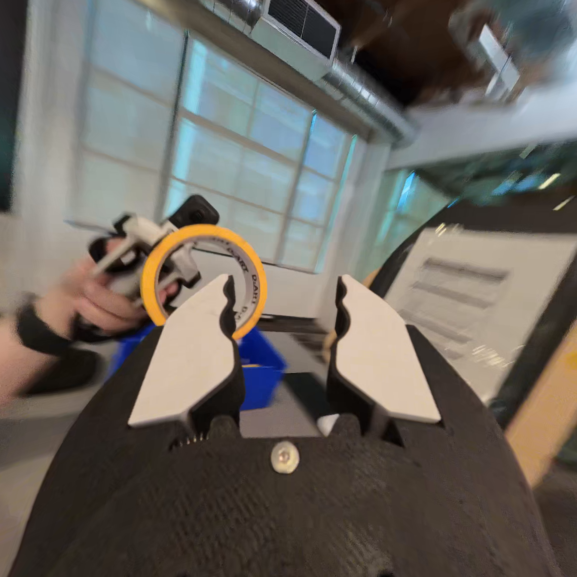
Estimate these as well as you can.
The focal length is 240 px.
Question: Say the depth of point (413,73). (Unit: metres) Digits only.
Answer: 2.929

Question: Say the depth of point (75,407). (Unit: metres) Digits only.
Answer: 0.383

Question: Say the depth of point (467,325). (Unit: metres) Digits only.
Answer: 0.349

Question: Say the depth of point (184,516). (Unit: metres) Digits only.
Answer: 0.042

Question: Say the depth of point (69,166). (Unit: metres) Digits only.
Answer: 2.111

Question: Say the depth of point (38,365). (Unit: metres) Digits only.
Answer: 0.268

